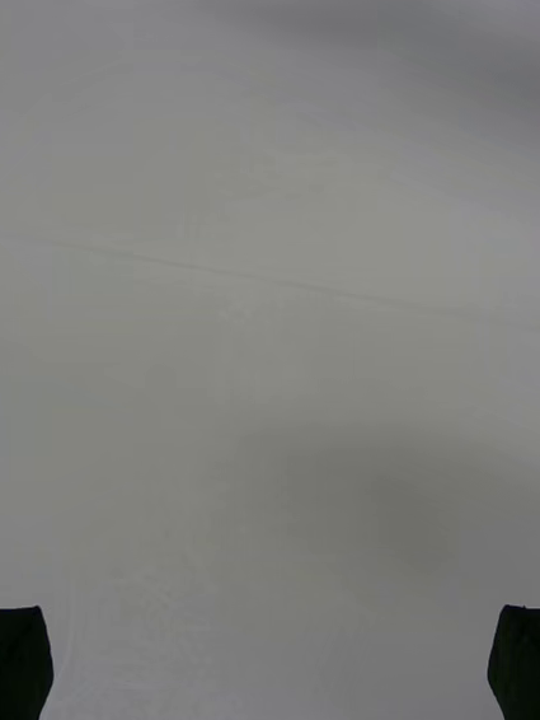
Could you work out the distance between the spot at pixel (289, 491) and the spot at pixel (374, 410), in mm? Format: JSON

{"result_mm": 79}

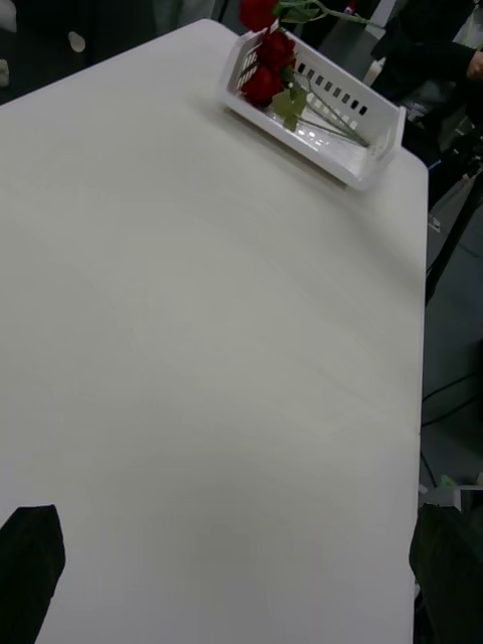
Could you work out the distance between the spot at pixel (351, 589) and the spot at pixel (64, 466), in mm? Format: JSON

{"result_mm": 299}

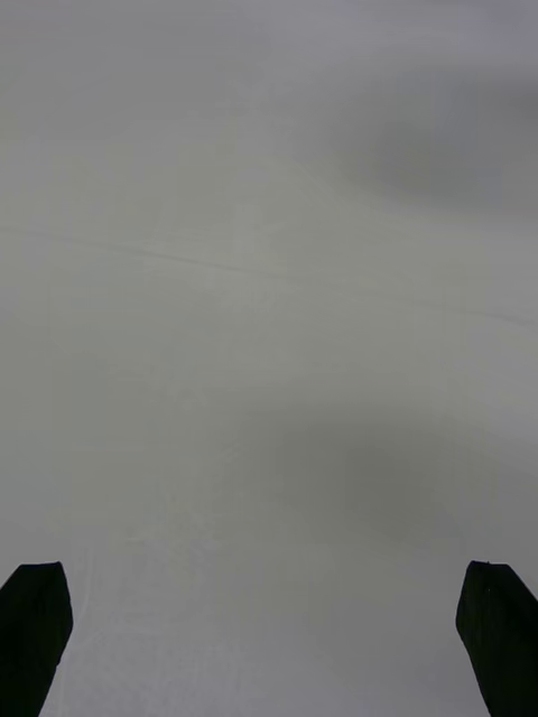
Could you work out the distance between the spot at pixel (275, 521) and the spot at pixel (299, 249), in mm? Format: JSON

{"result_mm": 220}

